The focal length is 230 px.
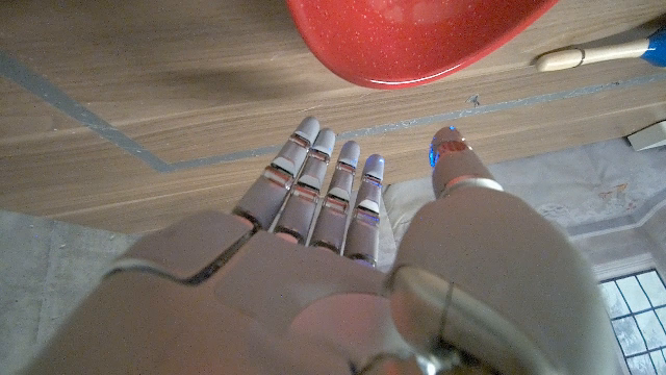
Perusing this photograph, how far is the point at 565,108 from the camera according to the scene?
0.40 metres

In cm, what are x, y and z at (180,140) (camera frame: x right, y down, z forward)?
(-17.4, -5.7, 25.6)

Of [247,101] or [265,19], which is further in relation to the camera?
[247,101]

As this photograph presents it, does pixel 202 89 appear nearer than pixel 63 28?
No

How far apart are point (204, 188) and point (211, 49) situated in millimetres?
255

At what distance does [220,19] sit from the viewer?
155 mm

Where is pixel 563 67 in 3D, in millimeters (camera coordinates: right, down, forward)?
(249, -131, 255)

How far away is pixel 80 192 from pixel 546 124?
770 millimetres

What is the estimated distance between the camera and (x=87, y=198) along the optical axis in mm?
328

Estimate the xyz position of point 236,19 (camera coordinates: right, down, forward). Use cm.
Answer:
(-6.8, -11.0, 15.7)

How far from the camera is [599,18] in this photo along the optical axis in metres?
0.23

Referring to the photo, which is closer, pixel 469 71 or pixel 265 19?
pixel 265 19

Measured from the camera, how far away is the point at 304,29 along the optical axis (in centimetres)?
11.3

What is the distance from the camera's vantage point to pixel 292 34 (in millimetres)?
176

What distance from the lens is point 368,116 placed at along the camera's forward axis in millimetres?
293

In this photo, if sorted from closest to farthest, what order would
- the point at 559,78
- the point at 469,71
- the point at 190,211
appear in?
the point at 469,71, the point at 559,78, the point at 190,211

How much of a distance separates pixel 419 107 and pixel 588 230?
1.905ft

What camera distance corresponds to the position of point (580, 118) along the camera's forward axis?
1.493ft

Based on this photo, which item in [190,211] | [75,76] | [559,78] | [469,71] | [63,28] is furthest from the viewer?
[190,211]

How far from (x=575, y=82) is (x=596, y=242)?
1.388 feet

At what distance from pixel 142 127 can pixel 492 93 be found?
1.346 feet

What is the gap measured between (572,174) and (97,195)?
0.99m

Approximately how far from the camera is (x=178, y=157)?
28.6cm
